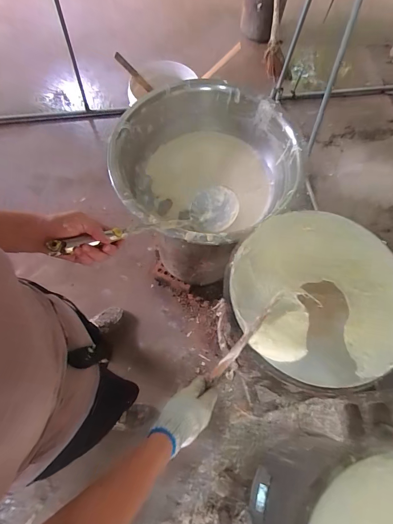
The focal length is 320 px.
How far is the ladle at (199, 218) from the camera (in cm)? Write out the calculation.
Opposite edges: (46, 243), (239, 205)
Actual size ≈ 34.1 cm
Size in pixels = √((239 − 46)² + (243 − 205)²) = 197 px
Distance = focal length × actual size / size in pixels = 320 × 34.1 / 197 = 55.4 cm
